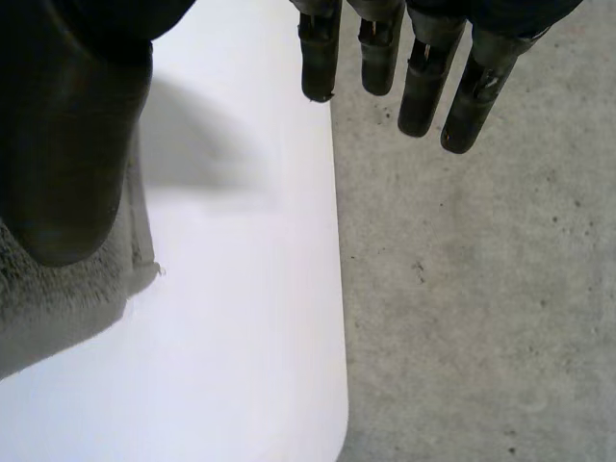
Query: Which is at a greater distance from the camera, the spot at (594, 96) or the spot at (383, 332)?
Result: The spot at (383, 332).
